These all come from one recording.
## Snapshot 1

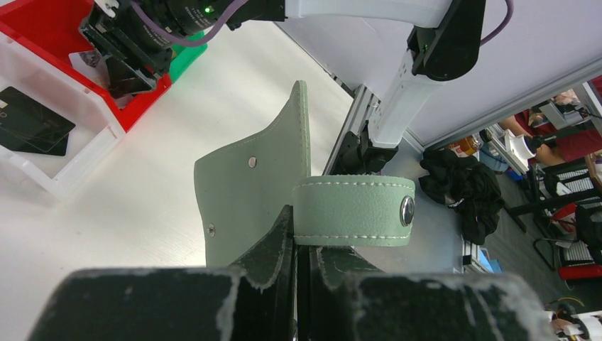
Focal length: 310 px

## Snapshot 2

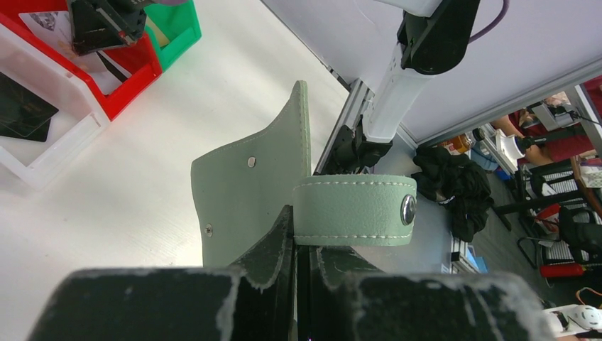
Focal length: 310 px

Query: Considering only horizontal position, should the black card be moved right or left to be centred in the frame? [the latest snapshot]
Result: right
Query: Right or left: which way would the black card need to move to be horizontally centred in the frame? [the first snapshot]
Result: right
